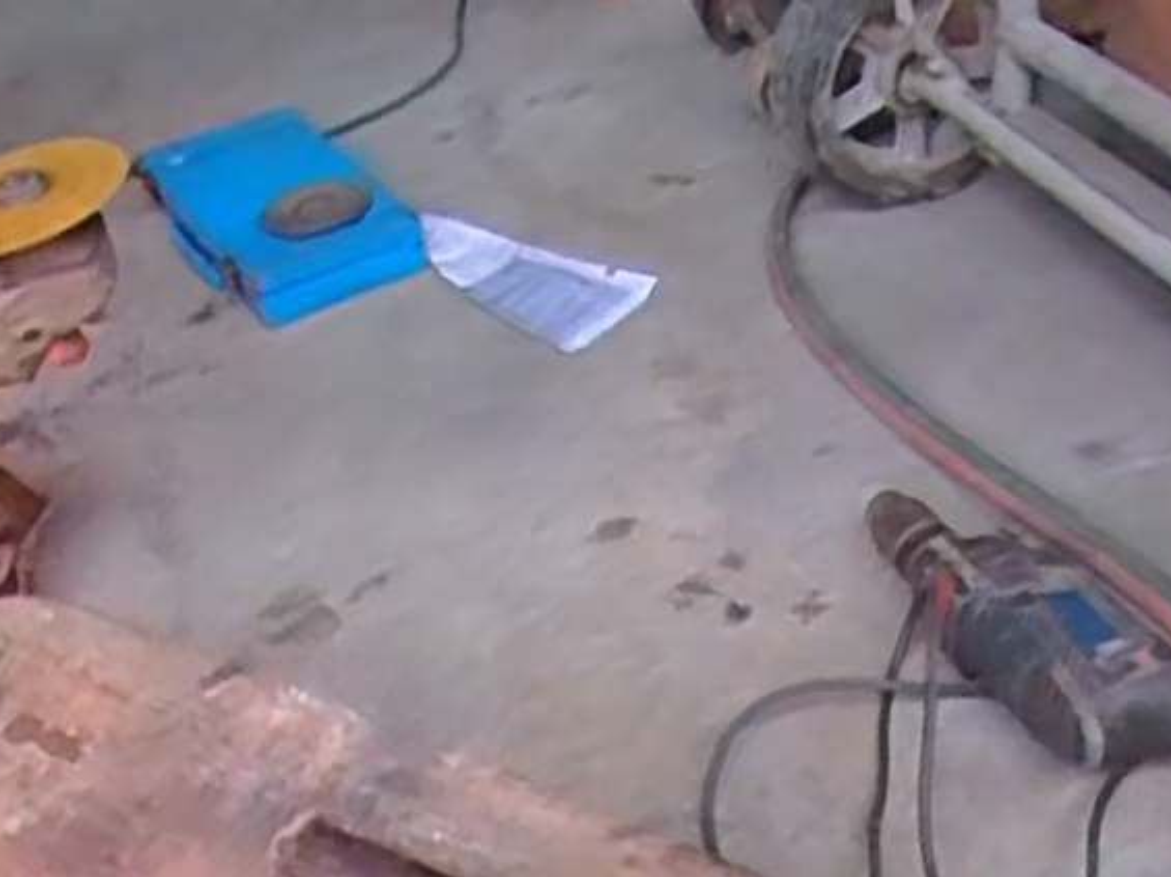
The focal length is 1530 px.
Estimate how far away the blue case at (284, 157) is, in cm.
140.4
